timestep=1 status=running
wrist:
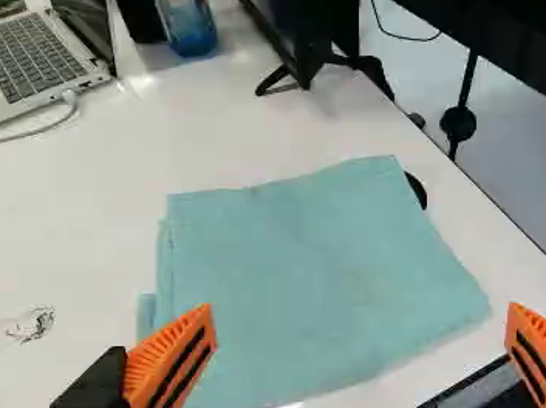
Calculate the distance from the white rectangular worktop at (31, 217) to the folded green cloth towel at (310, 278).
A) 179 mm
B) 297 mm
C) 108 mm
B) 297 mm
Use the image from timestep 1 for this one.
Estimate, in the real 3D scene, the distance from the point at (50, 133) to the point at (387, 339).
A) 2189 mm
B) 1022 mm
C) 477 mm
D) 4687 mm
C) 477 mm
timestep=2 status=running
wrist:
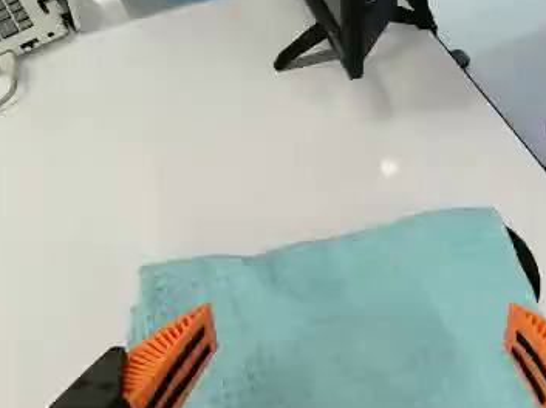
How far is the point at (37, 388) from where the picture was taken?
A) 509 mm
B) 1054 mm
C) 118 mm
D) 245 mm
D) 245 mm
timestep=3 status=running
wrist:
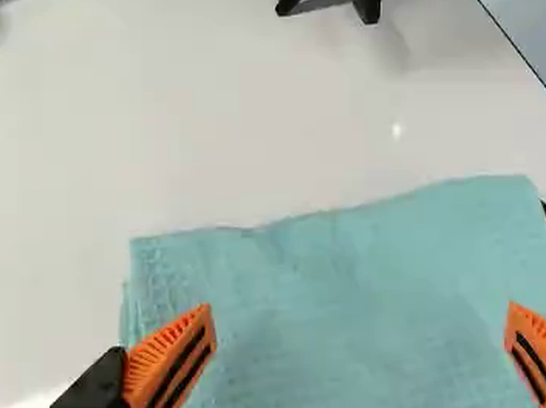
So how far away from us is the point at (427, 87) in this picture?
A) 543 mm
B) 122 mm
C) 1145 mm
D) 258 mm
D) 258 mm
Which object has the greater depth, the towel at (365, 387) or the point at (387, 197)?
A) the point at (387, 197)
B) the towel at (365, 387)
A) the point at (387, 197)
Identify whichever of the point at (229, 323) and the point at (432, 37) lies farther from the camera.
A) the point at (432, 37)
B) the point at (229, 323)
A) the point at (432, 37)
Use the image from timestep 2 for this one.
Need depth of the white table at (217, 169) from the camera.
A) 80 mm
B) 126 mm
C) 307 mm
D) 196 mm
C) 307 mm
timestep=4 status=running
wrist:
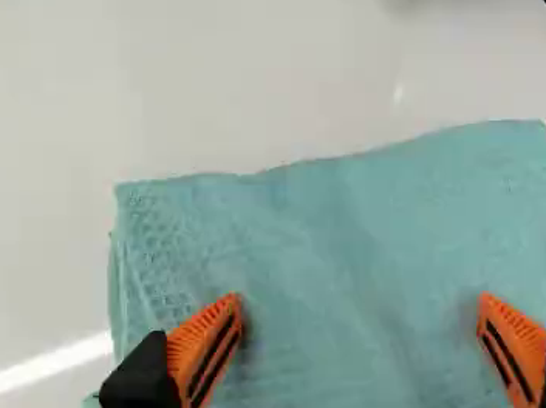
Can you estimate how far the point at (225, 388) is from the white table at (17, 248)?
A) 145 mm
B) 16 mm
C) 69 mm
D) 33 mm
A) 145 mm
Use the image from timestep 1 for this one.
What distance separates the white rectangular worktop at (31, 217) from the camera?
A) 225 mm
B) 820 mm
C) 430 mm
C) 430 mm
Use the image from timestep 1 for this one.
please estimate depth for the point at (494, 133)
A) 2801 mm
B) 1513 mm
B) 1513 mm
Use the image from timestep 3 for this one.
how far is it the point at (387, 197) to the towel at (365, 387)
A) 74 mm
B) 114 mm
B) 114 mm
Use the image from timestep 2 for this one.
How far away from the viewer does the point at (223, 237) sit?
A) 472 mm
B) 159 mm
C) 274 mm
C) 274 mm
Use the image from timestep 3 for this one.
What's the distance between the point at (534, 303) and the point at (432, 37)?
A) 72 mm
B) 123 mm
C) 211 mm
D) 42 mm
C) 211 mm
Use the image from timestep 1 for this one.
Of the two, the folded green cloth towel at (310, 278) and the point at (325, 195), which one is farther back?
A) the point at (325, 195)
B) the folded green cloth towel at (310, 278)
A) the point at (325, 195)
